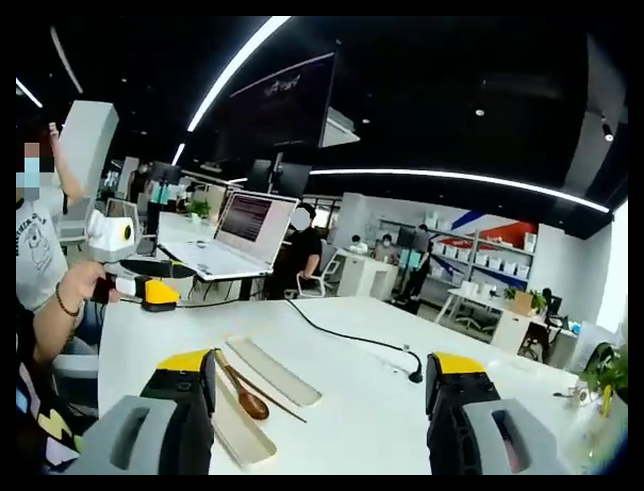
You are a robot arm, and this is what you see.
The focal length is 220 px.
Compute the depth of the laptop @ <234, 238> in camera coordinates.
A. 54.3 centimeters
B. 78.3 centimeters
B.
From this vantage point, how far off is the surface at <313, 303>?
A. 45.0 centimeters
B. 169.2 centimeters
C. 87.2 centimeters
C.
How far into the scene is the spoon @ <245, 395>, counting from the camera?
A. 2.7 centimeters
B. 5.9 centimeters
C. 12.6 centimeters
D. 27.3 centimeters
D.
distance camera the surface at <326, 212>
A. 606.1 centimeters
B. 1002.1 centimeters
A.
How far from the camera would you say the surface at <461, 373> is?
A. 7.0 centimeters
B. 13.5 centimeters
A.
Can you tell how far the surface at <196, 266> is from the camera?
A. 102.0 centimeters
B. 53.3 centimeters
B.
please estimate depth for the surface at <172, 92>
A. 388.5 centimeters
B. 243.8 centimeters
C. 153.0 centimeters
B.
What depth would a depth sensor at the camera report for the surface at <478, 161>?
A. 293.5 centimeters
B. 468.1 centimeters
A.
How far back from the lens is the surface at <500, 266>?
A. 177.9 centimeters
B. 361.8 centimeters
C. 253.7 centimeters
B.
